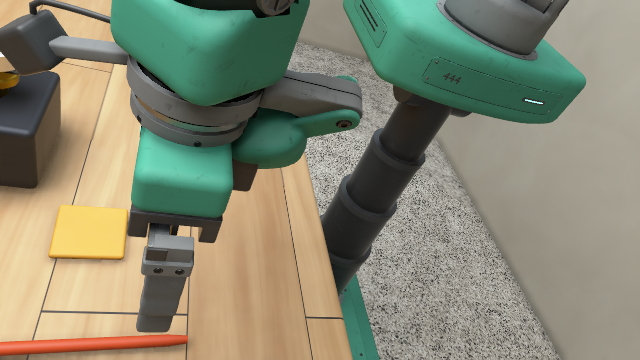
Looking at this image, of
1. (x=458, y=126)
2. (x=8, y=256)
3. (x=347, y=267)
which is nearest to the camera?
(x=8, y=256)

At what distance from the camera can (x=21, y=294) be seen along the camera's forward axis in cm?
43.4

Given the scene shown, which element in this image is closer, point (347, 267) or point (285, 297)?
point (285, 297)

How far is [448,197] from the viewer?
2.29 meters

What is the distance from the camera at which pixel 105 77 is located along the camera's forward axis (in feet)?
2.37

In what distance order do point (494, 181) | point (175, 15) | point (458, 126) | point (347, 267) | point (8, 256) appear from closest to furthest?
1. point (175, 15)
2. point (8, 256)
3. point (347, 267)
4. point (494, 181)
5. point (458, 126)

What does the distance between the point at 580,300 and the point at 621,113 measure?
0.74m

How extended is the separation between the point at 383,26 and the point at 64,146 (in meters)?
0.48

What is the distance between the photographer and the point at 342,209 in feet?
3.23

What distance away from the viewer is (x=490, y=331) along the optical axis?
1.71m

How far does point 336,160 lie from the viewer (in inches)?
84.88

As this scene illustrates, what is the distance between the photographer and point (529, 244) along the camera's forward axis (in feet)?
6.43

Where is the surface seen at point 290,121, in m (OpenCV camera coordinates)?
(-0.018, -0.035, 0.260)

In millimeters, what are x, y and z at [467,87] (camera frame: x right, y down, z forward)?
(221, -139, 653)

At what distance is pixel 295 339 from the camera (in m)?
0.51

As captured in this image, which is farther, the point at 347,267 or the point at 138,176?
the point at 347,267

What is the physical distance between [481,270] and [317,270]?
5.165 feet

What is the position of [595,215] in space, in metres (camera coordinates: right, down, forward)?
(1.072, 0.138, 1.697)

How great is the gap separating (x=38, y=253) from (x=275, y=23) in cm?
42.1

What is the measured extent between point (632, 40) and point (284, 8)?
6.399ft

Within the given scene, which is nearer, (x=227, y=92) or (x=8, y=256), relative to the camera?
(x=227, y=92)

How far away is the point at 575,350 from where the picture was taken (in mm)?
1695

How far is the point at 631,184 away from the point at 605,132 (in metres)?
0.23
